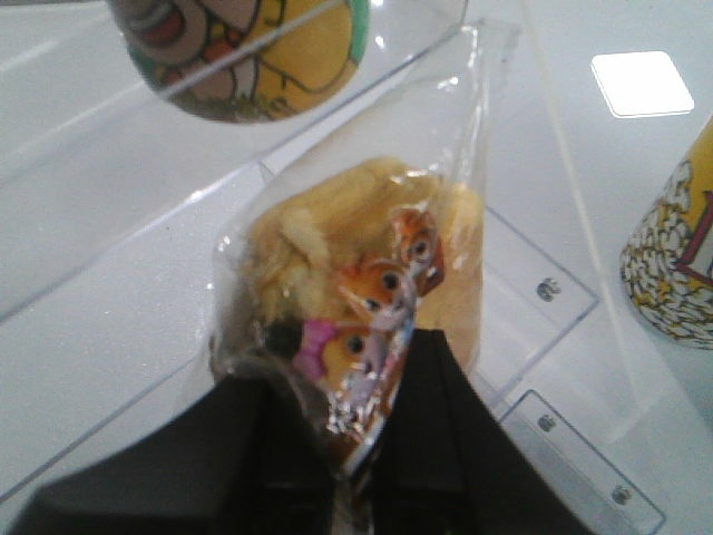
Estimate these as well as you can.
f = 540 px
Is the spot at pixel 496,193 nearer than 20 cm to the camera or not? no
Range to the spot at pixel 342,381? Depth: 8.6 cm.
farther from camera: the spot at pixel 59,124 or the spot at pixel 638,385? That would be the spot at pixel 59,124.
